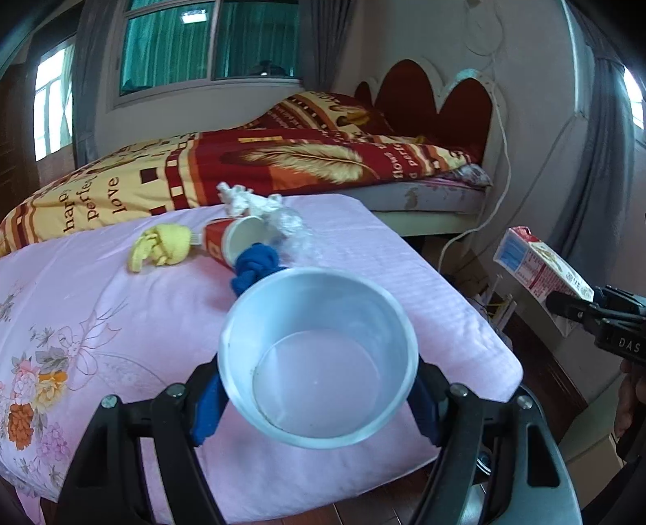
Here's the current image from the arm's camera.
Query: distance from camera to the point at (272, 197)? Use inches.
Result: Around 13.1 in
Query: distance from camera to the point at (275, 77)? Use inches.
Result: Around 62.3 in
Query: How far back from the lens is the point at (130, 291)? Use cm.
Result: Around 25.6 cm
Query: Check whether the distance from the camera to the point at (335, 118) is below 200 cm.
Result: Yes
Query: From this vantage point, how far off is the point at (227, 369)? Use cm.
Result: Around 8.0 cm
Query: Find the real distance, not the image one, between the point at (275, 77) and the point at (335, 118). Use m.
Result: Around 0.885 m
